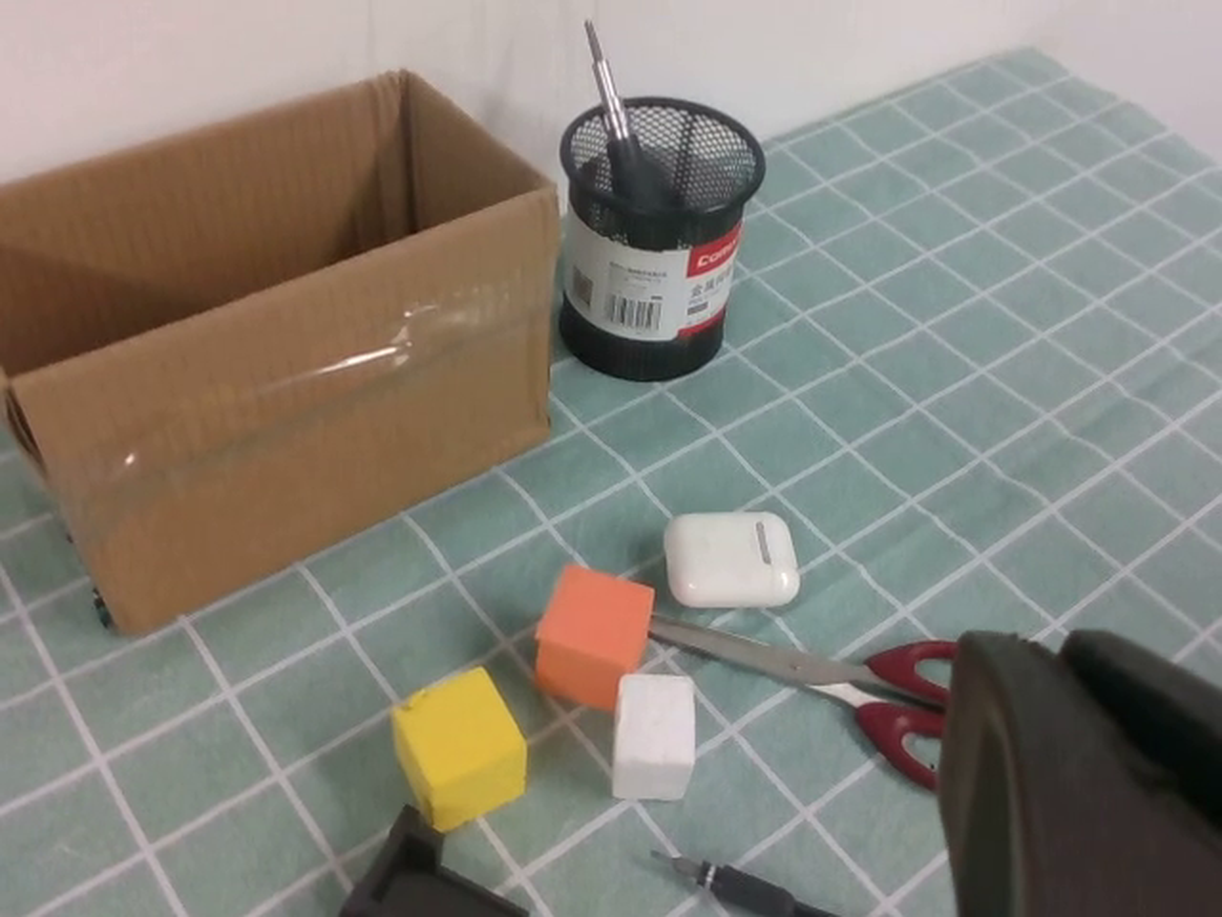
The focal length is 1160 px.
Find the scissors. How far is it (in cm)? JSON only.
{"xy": [884, 721], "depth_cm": 43.8}
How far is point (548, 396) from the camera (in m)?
0.522
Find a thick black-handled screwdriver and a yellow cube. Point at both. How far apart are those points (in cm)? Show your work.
Thick black-handled screwdriver: pixel (732, 887), depth ≈ 39.3 cm
Yellow cube: pixel (461, 746), depth ≈ 38.8 cm
Offset in the image plane ≈ 10.3 cm
Depth offset = 39.3 - 38.8 = 0.5 cm
Total distance = √(offset in the image plane² + depth offset²) = √(10.3² + 0.5²) = 10.3 cm
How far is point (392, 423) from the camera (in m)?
0.469
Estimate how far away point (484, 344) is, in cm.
46.8
